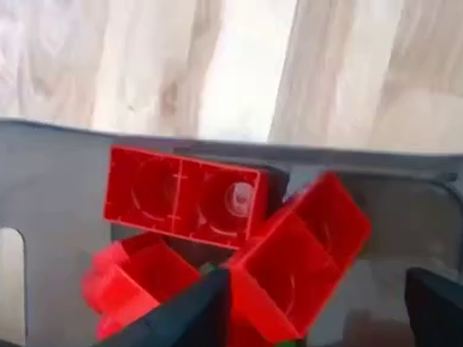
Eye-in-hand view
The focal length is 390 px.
The tilted red block located at (294, 264) is where the grey bin located at (35, 156) has to end up. Which way does it move, left or right?

right

Image question: is the grey bin located at (35, 156) up or down from the tilted red block located at (294, 264)?

up

